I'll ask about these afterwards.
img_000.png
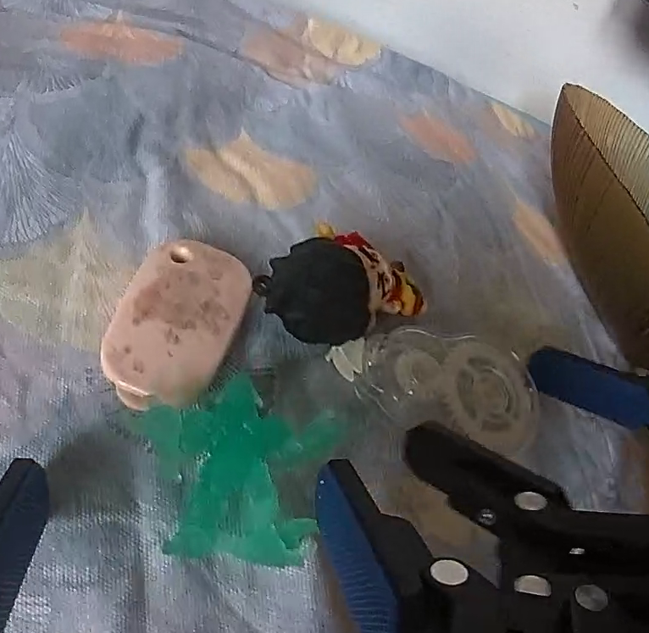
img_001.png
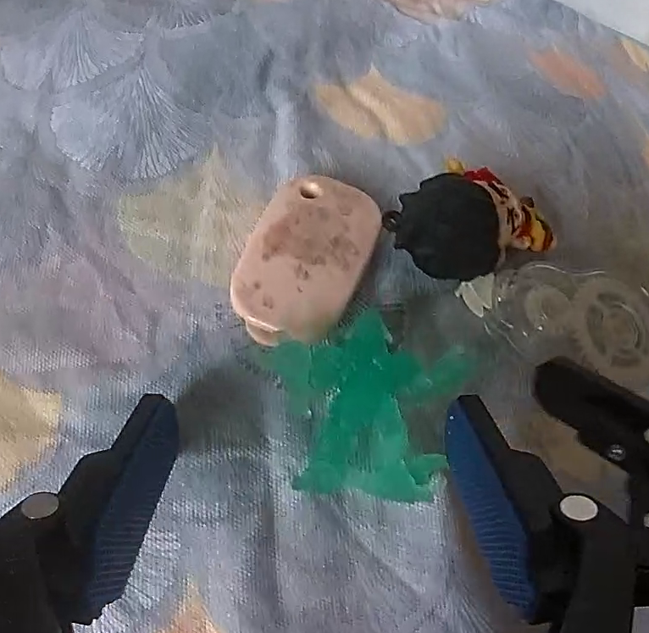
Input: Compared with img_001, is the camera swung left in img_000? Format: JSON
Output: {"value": "no"}
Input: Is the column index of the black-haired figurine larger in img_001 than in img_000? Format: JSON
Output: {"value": "yes"}
